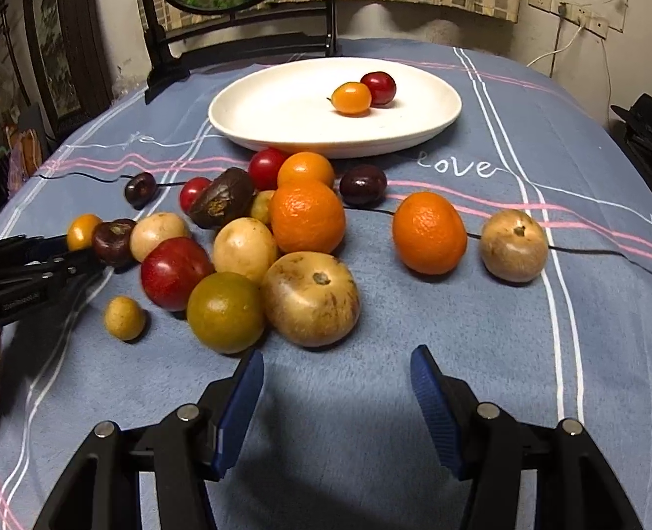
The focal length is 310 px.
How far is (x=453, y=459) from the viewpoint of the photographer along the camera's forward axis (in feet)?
0.205

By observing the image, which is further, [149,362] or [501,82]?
[501,82]

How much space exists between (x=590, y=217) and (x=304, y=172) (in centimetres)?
21.9

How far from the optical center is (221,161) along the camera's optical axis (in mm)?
250

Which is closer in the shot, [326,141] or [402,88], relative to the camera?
[326,141]

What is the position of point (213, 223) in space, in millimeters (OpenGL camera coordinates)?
(-65, 24, -167)

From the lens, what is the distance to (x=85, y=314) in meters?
0.160

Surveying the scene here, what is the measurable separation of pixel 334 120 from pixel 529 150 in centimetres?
19.3

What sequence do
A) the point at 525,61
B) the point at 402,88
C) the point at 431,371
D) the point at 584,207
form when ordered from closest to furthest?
the point at 431,371 < the point at 584,207 < the point at 402,88 < the point at 525,61

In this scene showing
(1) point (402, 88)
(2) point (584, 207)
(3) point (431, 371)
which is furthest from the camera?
(1) point (402, 88)

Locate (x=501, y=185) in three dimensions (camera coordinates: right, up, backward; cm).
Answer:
(13.1, 6.1, -19.6)

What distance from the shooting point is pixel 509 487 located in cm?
4.2

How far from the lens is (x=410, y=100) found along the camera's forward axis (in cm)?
29.1

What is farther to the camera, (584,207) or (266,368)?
(584,207)

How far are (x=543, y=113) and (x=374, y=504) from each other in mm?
425

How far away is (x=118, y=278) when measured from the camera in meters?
0.180

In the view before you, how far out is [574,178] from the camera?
0.648ft

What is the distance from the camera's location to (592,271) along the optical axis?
0.141 m

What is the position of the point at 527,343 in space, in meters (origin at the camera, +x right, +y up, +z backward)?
(0.104, -0.040, -0.128)

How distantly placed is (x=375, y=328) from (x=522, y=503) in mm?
114

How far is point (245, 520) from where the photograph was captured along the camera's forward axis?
90mm

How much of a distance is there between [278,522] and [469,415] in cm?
8.9

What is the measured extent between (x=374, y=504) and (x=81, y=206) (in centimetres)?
35.5
